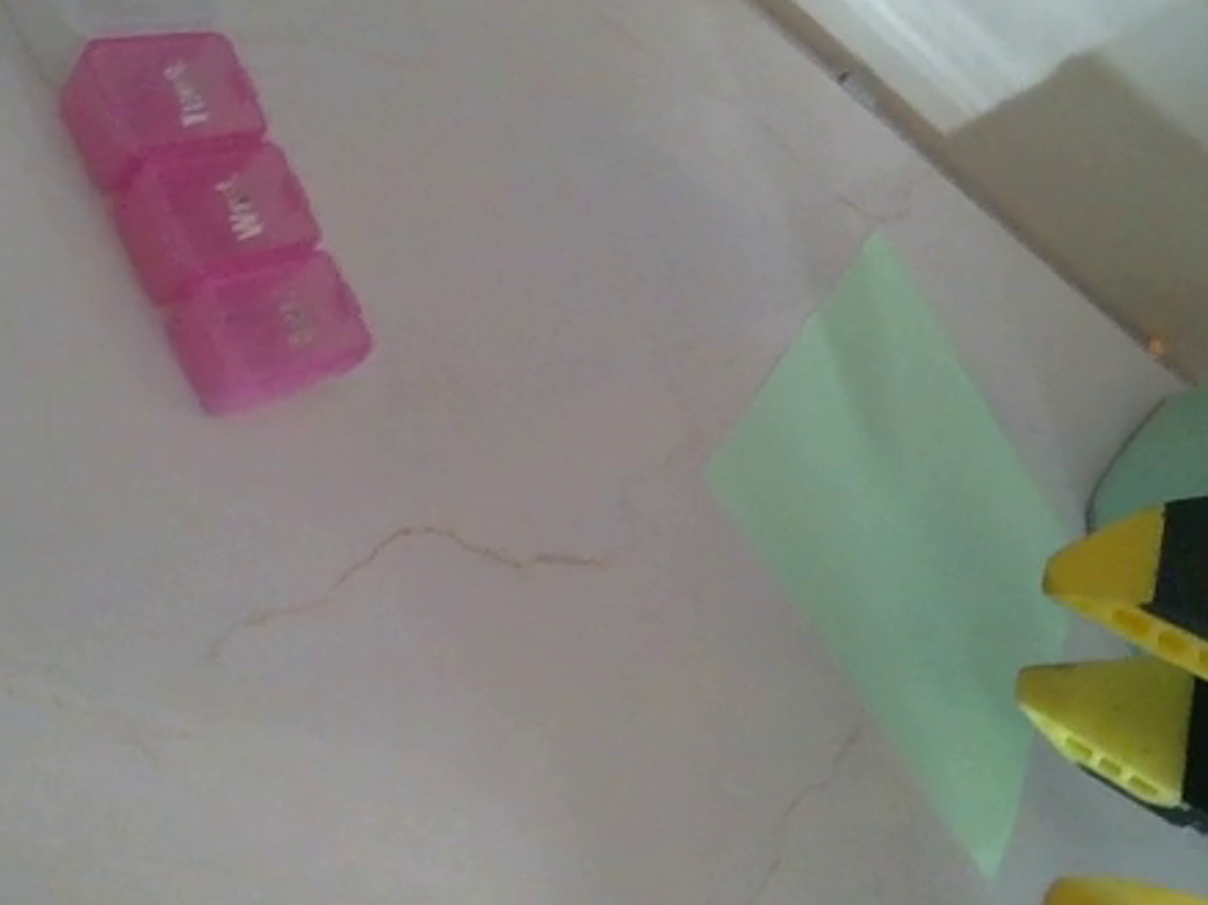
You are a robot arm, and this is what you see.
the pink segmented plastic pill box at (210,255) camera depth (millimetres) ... 238
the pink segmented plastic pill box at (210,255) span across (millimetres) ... 28
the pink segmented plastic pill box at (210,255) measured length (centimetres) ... 4
